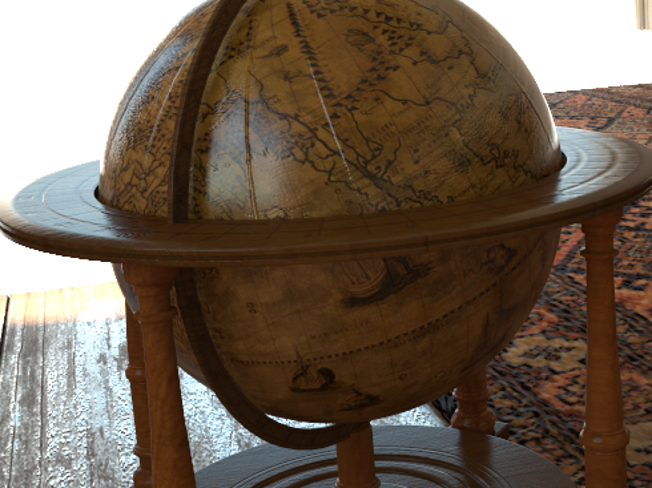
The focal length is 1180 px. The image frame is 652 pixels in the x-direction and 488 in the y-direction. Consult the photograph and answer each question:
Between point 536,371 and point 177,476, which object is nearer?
point 177,476

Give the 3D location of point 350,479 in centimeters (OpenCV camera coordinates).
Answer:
(5, 49, 247)

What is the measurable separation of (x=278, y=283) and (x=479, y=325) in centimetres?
38

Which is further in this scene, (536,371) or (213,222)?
(536,371)

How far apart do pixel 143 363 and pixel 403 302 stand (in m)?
0.95

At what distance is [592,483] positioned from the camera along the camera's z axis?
2169mm

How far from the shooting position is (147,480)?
2782 millimetres

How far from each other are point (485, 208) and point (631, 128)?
715 cm

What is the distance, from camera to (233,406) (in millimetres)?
2110

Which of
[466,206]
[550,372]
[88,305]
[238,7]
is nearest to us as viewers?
[466,206]

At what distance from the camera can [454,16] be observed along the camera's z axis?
210 centimetres

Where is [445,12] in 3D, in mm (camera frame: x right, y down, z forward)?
(214, -417, 2098)

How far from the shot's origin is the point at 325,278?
1.94 m

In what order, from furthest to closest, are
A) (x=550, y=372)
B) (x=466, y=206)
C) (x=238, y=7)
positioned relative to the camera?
(x=550, y=372)
(x=238, y=7)
(x=466, y=206)

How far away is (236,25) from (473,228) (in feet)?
1.93

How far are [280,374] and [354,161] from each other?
41cm

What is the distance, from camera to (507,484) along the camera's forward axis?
8.49 feet

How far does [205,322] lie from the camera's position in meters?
2.03

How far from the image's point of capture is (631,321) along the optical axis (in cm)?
428

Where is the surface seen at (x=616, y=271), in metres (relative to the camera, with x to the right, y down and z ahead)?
(1.23, 0.12, 4.92)

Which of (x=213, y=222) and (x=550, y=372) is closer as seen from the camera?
(x=213, y=222)

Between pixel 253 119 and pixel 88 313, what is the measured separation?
331 cm

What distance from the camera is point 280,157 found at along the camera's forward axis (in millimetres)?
1924
